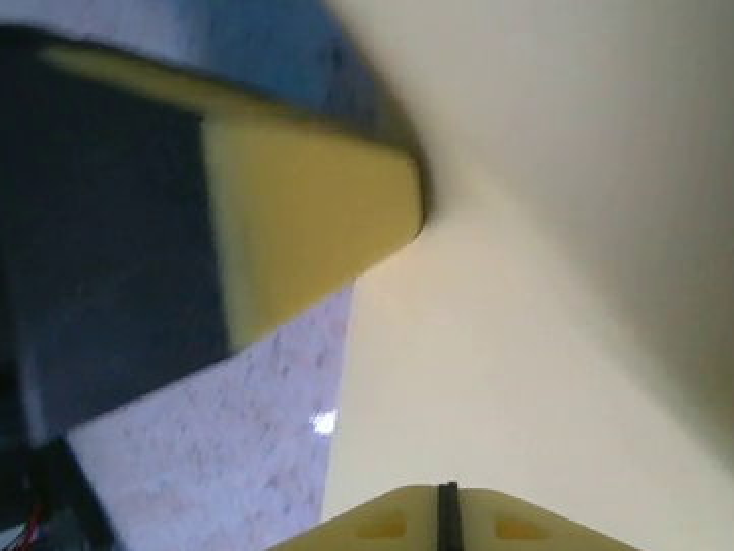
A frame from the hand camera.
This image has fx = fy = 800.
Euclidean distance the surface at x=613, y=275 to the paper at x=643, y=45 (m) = 0.032
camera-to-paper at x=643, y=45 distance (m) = 0.097
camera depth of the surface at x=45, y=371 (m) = 0.123
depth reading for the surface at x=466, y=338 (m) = 0.139
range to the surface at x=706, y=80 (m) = 0.091
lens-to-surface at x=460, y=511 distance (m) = 0.083
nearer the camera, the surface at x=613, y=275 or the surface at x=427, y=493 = surface at x=427, y=493
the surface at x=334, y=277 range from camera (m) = 0.127
